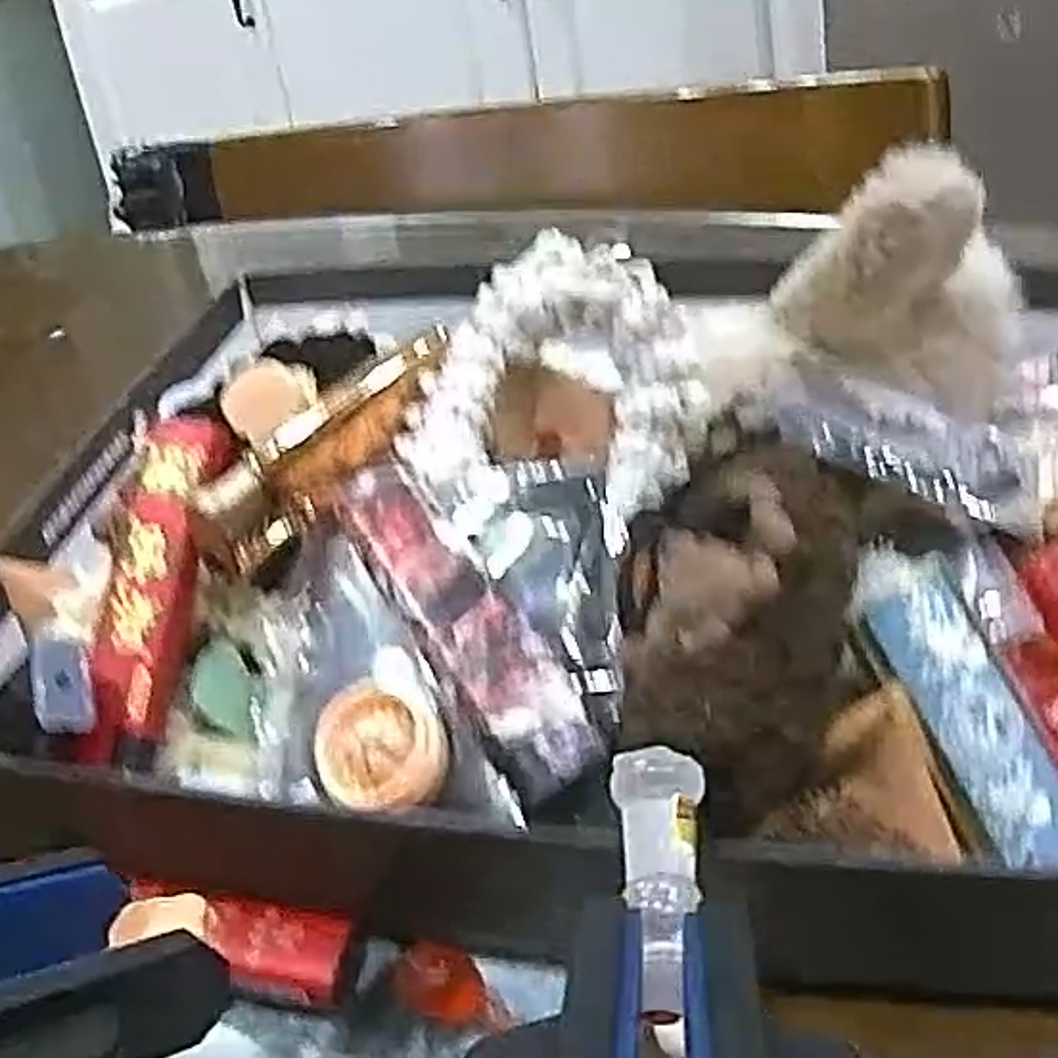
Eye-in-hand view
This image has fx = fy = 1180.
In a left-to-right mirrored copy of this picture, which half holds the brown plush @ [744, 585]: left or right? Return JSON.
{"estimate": "left"}
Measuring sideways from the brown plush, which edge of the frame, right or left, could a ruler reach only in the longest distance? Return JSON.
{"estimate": "left"}
